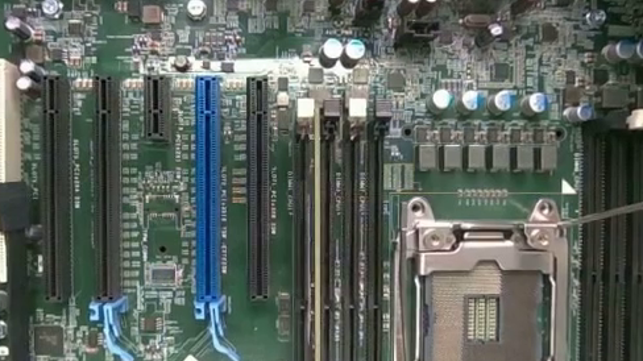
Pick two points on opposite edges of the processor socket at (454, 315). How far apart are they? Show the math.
Real size ≈ 7.7 cm
Edge pixels: (393, 316), (567, 314)
Size in pixels = √((567 − 393)² + (316 − 314)²) = 174 px
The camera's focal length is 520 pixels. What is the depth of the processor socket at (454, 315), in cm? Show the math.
Depth = focal length × real size ÷ size in pixels = 520 × 7.7 ÷ 174 = 23.0 cm
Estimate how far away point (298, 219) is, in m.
0.22
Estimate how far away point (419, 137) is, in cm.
22.0
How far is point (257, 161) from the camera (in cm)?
21.3
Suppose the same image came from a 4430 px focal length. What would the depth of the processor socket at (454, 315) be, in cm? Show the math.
Depth = focal length × real size ÷ size in pixels = 4430 × 7.7 ÷ 174 = 196.0 cm
